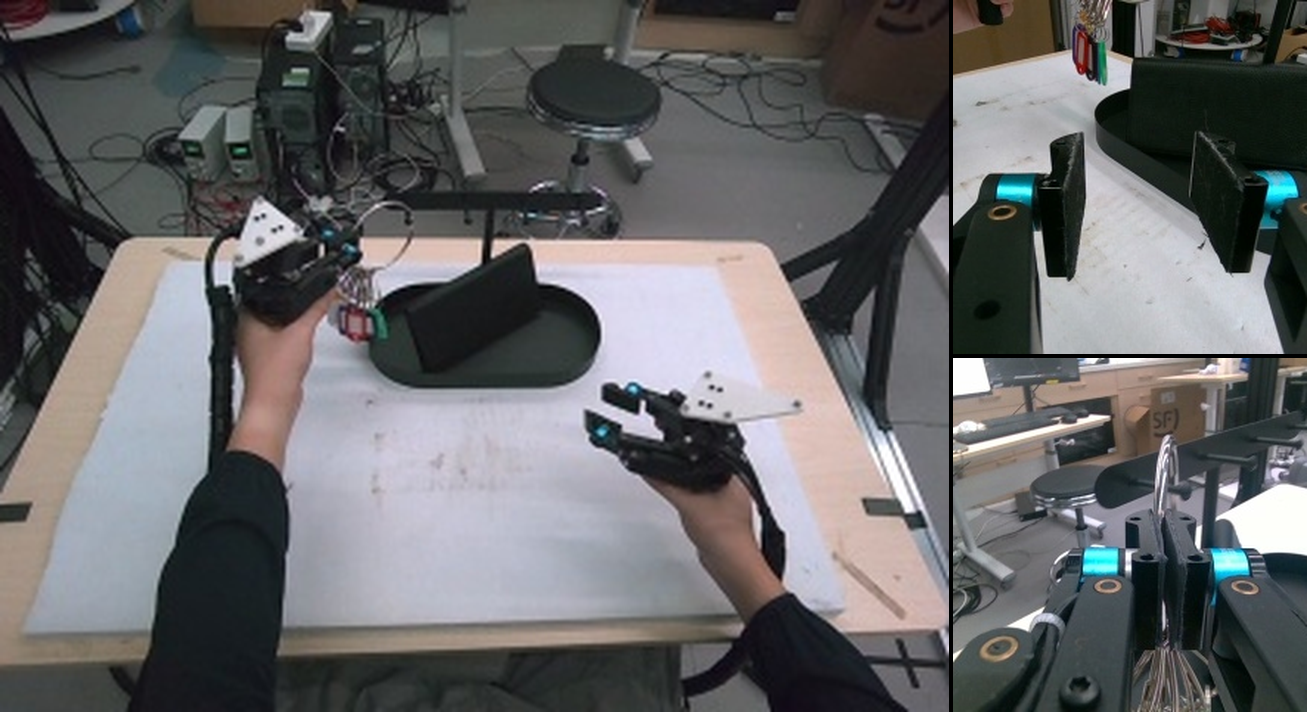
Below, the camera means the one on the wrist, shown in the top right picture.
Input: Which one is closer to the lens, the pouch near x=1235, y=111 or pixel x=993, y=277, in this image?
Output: The nearer one is pixel x=993, y=277.
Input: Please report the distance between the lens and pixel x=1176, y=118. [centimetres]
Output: About 32.5cm from the camera.
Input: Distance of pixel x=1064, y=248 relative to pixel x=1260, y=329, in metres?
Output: roughly 0.157m
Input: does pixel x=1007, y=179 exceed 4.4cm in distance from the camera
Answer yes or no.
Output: Yes.
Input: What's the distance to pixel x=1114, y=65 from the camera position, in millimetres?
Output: Depth: 602mm.
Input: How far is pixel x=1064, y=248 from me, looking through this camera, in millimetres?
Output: Looks like 86mm.
